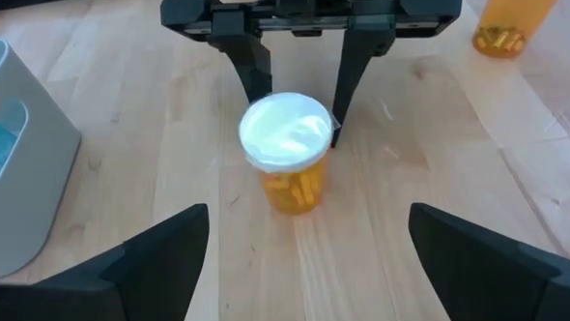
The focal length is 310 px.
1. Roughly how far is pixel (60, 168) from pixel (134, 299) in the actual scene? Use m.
0.208m
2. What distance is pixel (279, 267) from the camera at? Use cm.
18.0cm
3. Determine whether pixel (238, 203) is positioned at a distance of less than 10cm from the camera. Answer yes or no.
no
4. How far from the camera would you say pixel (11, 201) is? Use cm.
18.0cm
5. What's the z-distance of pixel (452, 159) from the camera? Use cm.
20.6cm
